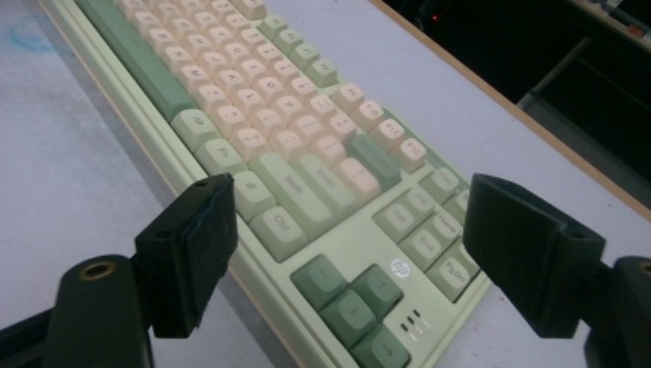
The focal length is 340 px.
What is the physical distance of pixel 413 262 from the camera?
0.168 meters

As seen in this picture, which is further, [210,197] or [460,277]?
[460,277]

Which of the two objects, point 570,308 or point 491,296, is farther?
point 491,296

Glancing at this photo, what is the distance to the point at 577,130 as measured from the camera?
140.5cm

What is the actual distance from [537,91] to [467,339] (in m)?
1.587

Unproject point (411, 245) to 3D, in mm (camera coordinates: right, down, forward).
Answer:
(43, 31, 169)

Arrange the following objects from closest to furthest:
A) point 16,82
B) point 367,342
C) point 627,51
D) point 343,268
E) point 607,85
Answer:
1. point 367,342
2. point 343,268
3. point 16,82
4. point 627,51
5. point 607,85

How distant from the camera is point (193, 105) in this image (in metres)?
0.179

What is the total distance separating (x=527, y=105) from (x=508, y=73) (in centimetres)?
17.6

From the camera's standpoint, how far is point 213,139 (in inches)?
6.65

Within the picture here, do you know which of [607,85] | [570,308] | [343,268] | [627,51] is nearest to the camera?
[570,308]

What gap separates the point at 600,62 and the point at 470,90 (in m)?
1.275

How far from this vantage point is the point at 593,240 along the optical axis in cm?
6.5

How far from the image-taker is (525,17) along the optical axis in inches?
56.77

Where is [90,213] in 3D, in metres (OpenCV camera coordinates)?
(-0.106, 0.013, 0.150)

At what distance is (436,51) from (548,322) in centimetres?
47.0

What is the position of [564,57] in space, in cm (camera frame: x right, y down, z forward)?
(96.3, -51.0, 134.4)

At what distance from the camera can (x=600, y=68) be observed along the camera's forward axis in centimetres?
127.6

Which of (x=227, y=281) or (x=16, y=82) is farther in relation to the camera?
(x=16, y=82)

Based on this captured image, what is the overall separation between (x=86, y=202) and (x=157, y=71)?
0.080 m

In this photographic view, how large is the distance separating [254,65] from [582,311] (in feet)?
0.667

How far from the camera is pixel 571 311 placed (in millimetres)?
69

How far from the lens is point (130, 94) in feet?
0.578
